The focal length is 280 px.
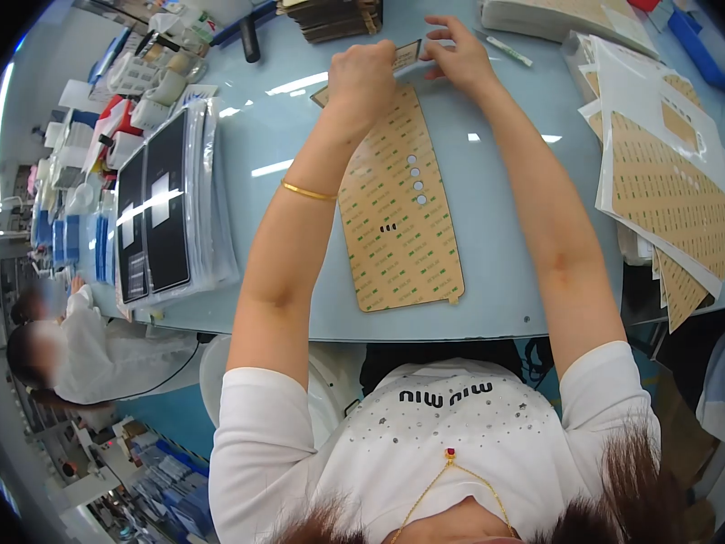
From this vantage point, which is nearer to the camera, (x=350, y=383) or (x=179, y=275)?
(x=179, y=275)

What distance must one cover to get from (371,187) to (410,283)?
4.97 inches

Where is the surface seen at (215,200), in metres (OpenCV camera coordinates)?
(-0.223, -0.110, 0.371)

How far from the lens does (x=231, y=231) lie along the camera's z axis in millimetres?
386

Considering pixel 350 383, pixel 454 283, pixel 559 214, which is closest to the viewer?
pixel 559 214

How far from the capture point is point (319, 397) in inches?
24.10

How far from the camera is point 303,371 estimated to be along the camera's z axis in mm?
255

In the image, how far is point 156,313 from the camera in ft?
1.567

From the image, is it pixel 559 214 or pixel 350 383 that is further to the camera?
pixel 350 383

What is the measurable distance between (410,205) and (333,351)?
0.609 m

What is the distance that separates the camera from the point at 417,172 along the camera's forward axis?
1.035 ft

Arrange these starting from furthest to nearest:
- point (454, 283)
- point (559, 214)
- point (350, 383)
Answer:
point (350, 383) > point (454, 283) > point (559, 214)

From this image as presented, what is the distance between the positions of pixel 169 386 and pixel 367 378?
846 millimetres

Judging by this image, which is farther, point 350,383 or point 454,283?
point 350,383

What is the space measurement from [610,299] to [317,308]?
35.7 centimetres

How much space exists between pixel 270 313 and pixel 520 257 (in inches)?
11.10

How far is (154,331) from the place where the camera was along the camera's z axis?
2.439ft

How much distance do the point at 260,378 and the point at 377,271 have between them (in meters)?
0.189

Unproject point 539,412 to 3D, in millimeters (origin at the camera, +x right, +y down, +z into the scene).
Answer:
(158, 125, 188)

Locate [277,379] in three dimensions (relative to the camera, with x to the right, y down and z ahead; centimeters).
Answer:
(-6.9, 8.5, 20.5)

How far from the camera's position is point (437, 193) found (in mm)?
311

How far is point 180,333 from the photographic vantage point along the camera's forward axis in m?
0.852

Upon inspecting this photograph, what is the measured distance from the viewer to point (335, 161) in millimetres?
242
